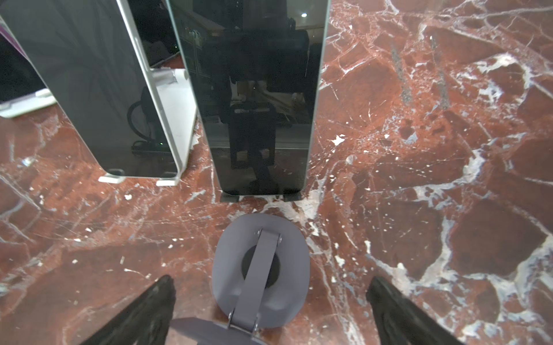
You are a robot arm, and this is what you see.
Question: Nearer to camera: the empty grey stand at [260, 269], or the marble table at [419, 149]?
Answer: the empty grey stand

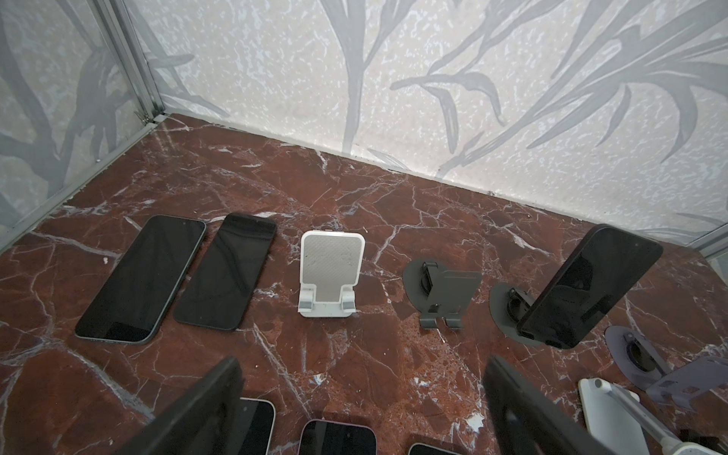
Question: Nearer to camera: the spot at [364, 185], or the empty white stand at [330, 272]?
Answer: the empty white stand at [330, 272]

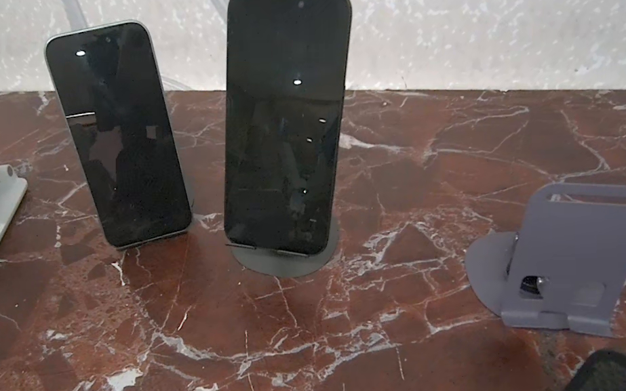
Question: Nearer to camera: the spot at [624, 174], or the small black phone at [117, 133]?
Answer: the small black phone at [117, 133]

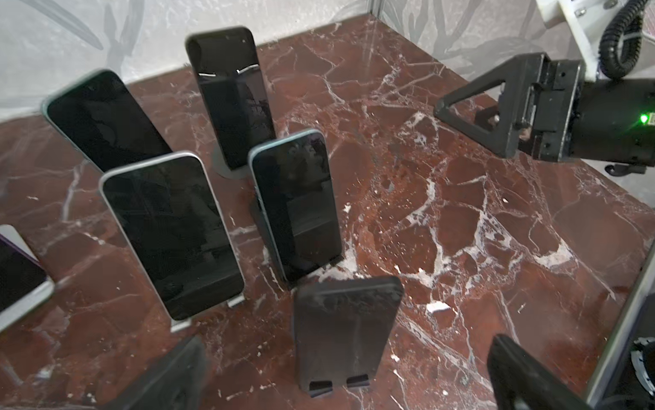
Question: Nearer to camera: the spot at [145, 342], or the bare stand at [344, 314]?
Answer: the bare stand at [344, 314]

